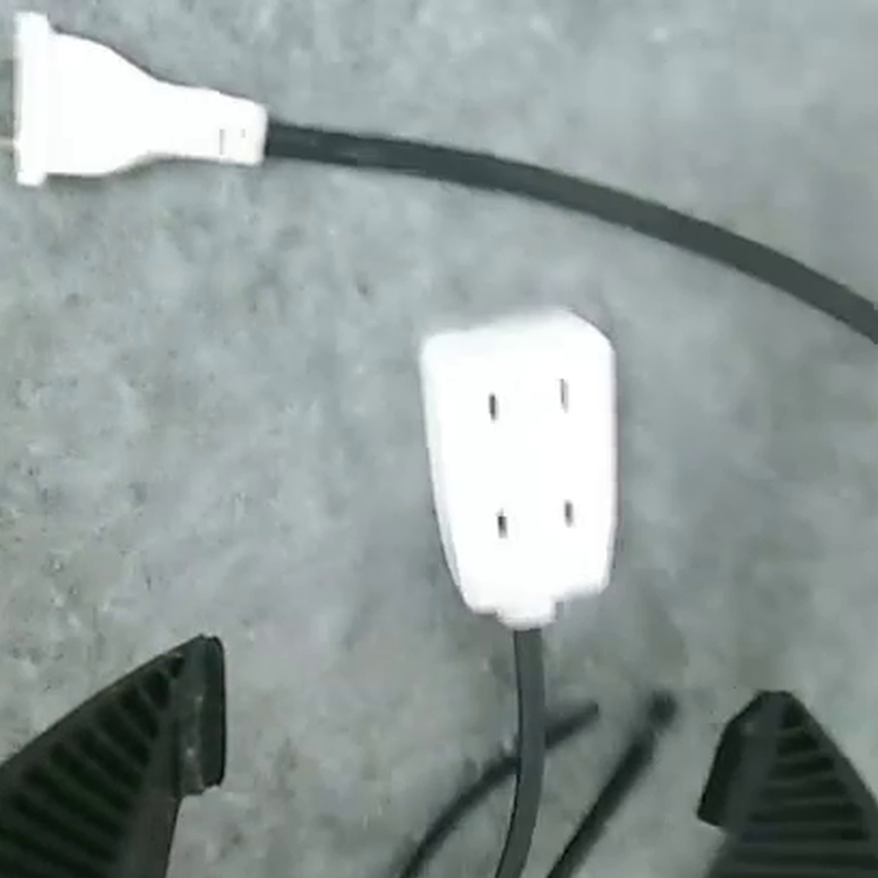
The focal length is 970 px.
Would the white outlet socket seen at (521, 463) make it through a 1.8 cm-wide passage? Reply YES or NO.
NO.
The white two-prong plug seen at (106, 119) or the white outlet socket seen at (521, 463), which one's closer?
The white two-prong plug.
